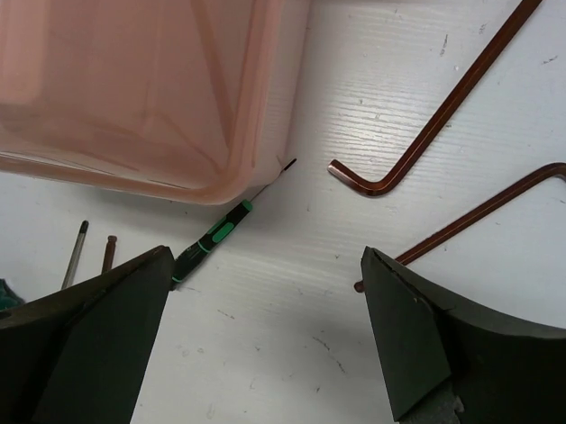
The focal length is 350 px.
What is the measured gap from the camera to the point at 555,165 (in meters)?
0.224

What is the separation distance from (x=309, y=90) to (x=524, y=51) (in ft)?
0.464

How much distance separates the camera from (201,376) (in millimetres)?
292

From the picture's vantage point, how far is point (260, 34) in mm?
146

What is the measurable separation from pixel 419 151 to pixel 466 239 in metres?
0.068

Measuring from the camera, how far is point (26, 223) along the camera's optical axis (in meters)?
0.336

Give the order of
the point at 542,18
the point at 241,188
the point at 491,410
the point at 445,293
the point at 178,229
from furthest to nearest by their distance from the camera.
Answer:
the point at 178,229 > the point at 542,18 > the point at 241,188 > the point at 445,293 > the point at 491,410

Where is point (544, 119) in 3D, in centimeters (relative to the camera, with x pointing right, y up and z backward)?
(16.8, 6.0, -22.6)

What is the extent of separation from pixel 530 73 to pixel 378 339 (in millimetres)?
210

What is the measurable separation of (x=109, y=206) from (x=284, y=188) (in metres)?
0.161

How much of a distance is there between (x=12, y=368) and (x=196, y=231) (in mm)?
230

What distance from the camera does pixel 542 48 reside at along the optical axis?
22.6 cm

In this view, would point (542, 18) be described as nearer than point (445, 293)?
No

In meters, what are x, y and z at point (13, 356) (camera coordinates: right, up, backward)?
(-0.048, -0.026, -0.062)

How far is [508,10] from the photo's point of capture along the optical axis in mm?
230

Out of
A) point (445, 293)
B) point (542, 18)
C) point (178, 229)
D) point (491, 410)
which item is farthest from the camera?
point (178, 229)

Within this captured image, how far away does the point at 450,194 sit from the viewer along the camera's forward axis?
0.241 meters

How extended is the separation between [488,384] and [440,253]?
0.196m

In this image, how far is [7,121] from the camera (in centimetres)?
9.1

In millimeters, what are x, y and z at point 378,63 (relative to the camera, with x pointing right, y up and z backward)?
(68, 106, -251)

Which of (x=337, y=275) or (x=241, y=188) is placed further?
(x=337, y=275)

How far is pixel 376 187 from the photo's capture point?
0.821ft

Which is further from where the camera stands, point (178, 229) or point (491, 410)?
point (178, 229)
